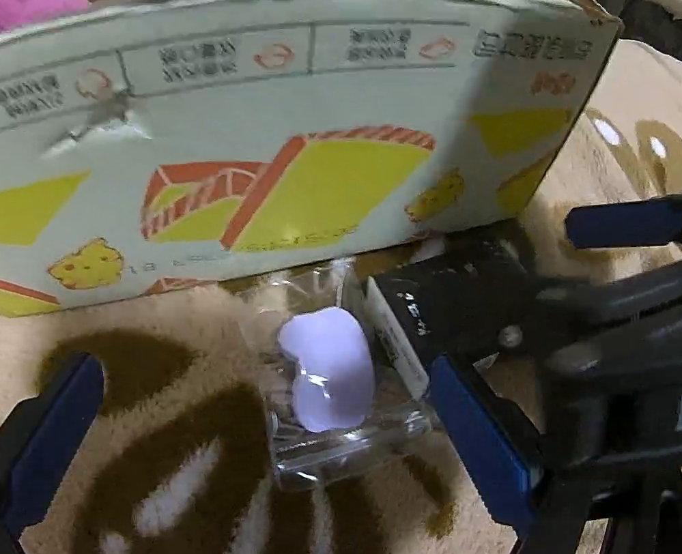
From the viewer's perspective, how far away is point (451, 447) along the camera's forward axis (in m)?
0.147

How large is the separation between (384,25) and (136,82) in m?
0.056

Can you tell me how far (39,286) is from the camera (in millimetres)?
117

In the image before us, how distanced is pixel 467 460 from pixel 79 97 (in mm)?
118

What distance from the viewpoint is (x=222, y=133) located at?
0.308 ft

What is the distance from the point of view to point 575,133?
0.258 m

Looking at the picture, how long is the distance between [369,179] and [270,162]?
0.116 ft

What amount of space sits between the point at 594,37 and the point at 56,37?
0.154 metres

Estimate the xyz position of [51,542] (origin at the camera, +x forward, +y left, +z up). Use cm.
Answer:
(9.8, 9.3, -9.7)

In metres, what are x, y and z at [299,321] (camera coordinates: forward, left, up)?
(0.144, 0.014, -0.015)

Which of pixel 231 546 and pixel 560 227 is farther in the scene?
pixel 560 227

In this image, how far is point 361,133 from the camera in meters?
0.111

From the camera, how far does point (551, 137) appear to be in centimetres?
14.8

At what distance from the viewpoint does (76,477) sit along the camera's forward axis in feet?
0.370

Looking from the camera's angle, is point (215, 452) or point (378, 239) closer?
point (215, 452)

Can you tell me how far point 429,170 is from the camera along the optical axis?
0.138 m

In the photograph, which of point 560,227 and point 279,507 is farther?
point 560,227

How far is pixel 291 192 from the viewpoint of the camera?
0.122m

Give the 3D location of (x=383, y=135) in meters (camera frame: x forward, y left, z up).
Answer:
(0.115, -0.013, 0.040)

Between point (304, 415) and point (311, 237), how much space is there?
0.061 meters

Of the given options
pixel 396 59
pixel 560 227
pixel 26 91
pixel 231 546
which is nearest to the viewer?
pixel 26 91

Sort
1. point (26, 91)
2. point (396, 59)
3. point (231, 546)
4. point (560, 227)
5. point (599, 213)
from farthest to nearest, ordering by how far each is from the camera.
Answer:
point (560, 227) > point (599, 213) > point (231, 546) > point (396, 59) > point (26, 91)

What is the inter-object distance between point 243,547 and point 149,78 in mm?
138
